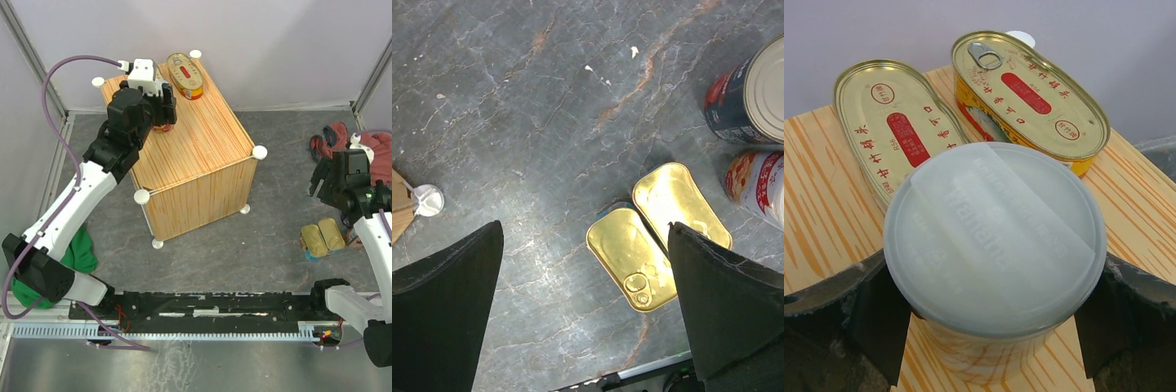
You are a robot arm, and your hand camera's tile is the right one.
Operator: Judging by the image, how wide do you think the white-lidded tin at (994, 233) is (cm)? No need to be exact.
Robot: 7cm
